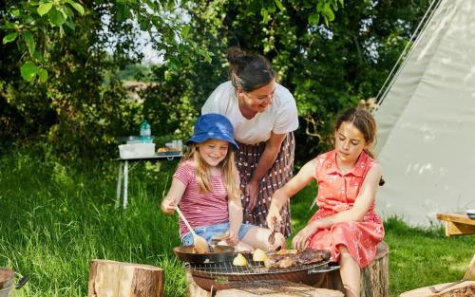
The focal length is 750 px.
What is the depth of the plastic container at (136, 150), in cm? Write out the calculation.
Edges: (119, 151), (155, 149)
True size ≈ 30.3 cm
Size in the image = √((155 - 119)² + (151 - 149)²) = 36 px
Distance = focal length × true size / size in the image = 750 × 30.3 / 36 = 631.2 cm
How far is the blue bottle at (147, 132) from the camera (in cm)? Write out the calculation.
Edges: (143, 120), (147, 143)
True size ≈ 20.0 cm
Size in the image = √((147 - 143)² + (143 - 120)²) = 23 px
Distance = focal length × true size / size in the image = 750 × 20.0 / 23 = 652.2 cm
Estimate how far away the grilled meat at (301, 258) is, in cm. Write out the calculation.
Edges: (264, 262), (329, 253)
True size ≈ 27.5 cm
Size in the image = √((329 - 264)² + (262 - 253)²) = 66 px
Distance = focal length × true size / size in the image = 750 × 27.5 / 66 = 312.5 cm
